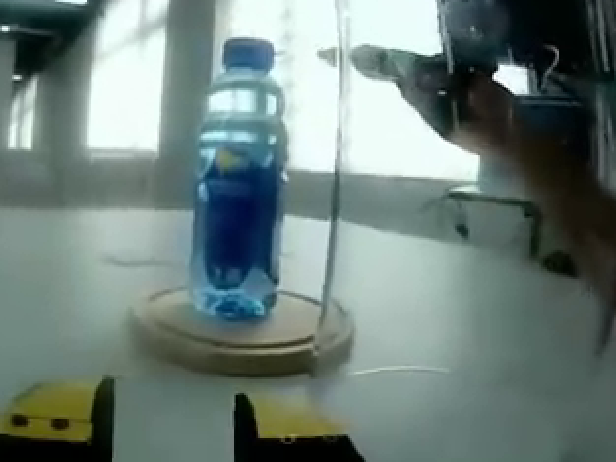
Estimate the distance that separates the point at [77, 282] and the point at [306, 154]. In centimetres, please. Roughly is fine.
160 cm
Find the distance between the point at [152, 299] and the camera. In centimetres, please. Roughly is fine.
33 cm
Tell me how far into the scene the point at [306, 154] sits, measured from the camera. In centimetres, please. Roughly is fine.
192 cm
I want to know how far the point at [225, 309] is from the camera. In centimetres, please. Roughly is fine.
31 cm
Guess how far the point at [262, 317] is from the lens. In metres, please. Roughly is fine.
0.32 m
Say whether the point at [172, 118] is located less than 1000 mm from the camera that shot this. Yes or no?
no
